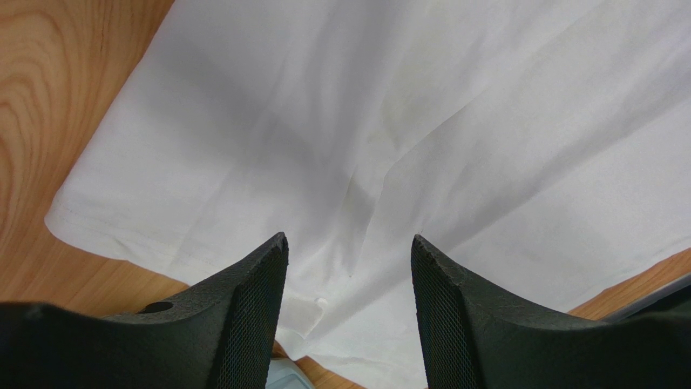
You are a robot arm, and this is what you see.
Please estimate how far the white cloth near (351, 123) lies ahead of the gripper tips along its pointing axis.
2.3 inches
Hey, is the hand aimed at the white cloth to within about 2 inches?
yes
